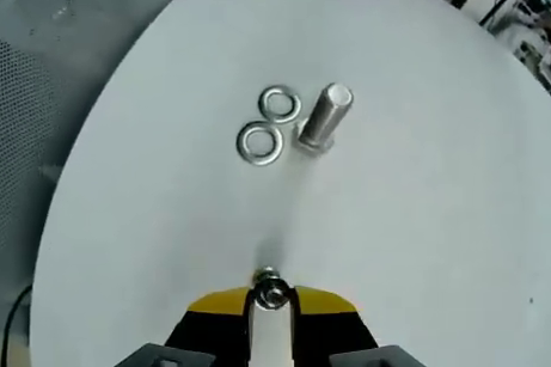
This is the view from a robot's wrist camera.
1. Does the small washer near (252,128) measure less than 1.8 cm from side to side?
No.
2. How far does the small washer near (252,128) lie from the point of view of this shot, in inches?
~7.7 in.
